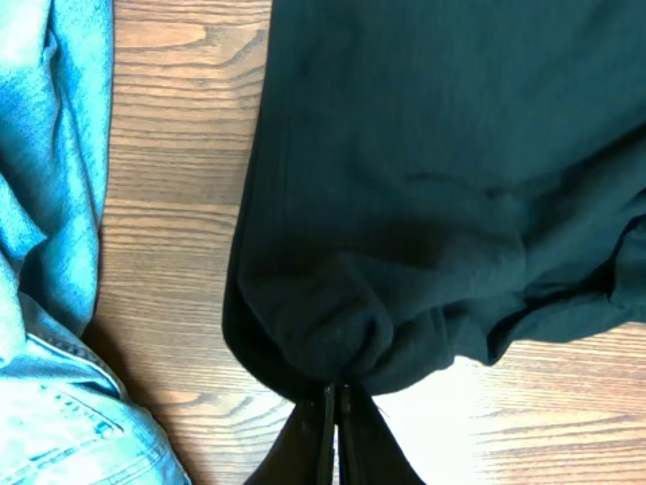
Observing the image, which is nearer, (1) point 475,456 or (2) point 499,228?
(2) point 499,228

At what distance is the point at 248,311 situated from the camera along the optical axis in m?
0.33

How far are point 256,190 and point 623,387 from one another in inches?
13.40

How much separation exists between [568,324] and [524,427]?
0.11 meters

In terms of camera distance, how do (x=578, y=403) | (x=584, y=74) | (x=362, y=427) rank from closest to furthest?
(x=362, y=427) → (x=584, y=74) → (x=578, y=403)

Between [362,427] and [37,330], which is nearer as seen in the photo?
[362,427]

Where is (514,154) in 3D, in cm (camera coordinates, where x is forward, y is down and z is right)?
(30.5, -6.3, 13.6)

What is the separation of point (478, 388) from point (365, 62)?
27.1cm

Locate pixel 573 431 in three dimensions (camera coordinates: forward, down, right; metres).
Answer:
(0.366, 0.163, 0.217)

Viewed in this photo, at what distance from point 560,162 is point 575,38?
8.2 centimetres

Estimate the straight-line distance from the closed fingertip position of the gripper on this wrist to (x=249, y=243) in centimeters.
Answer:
23.4

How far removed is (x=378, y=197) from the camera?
31.4cm

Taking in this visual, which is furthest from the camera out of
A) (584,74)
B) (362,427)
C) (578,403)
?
(578,403)

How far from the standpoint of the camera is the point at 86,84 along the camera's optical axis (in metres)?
0.30

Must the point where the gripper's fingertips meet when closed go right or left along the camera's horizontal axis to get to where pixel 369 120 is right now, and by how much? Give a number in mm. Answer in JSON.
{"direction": "right", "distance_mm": 30}

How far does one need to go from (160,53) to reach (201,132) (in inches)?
2.29

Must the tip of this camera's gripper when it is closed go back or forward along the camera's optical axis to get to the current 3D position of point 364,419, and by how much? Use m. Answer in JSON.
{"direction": "back", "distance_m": 0.023}

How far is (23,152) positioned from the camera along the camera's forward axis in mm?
291

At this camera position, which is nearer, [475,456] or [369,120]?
[369,120]

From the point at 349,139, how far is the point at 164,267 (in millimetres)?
172

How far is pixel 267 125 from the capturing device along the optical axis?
0.31m

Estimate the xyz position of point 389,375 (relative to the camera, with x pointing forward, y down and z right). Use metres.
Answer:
(0.333, 0.102, 0.051)

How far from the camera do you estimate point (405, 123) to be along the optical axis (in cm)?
30.2

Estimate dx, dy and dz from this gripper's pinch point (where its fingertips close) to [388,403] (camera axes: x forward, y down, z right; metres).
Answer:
(0.271, 0.102, 0.053)

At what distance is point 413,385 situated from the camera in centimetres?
36.1

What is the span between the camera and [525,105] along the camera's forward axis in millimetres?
295

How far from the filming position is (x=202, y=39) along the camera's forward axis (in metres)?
0.30
